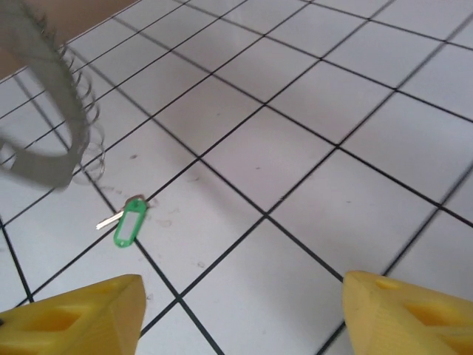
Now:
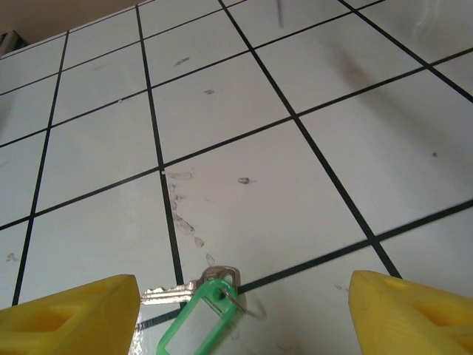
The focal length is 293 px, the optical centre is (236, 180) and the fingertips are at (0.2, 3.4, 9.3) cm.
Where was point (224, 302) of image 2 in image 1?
[139, 207]
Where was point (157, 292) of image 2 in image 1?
[104, 221]
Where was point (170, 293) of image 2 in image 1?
[111, 218]
